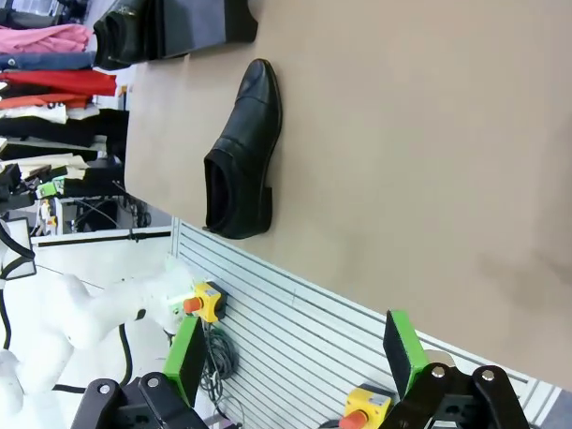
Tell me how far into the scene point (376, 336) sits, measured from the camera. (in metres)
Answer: Its depth is about 0.557 m.
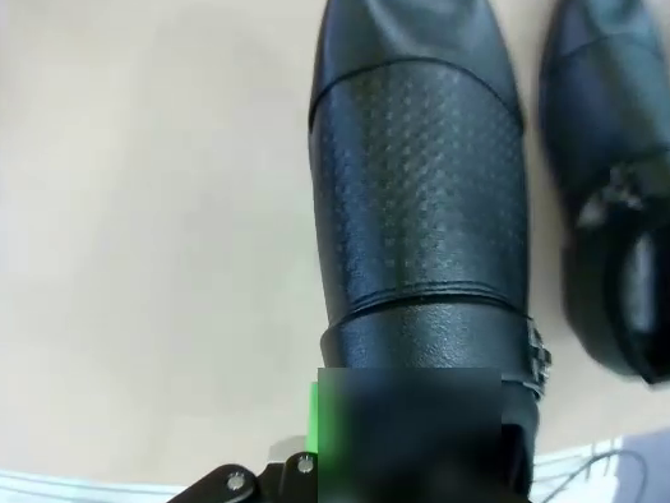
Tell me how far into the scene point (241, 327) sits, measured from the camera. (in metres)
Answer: Its depth is about 0.317 m.
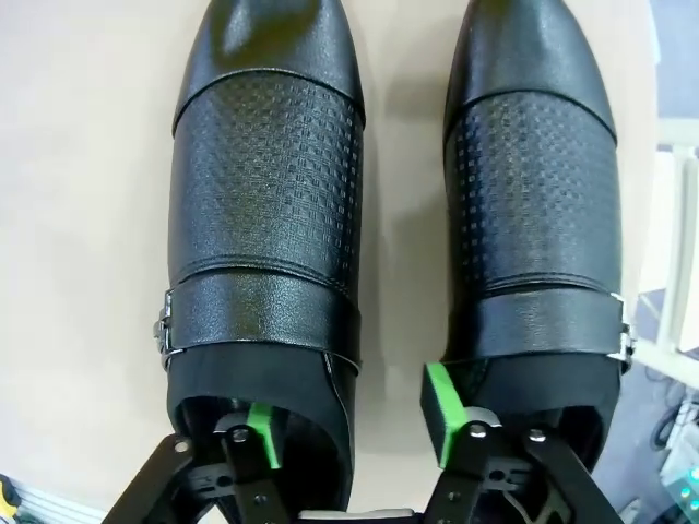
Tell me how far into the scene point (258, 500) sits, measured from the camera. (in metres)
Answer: Its depth is about 0.077 m.
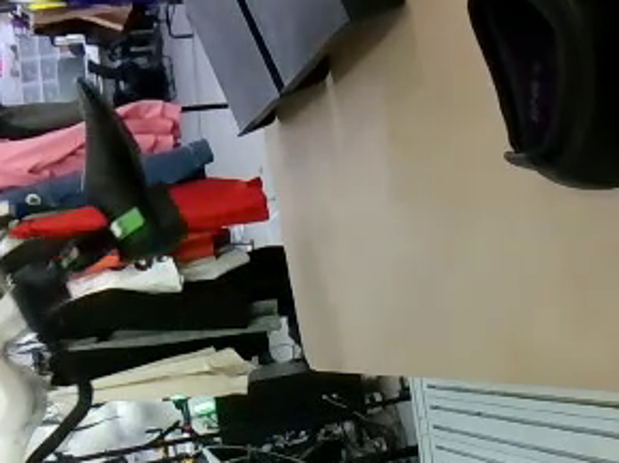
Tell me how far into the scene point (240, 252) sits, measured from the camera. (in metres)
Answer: Its depth is about 2.351 m.
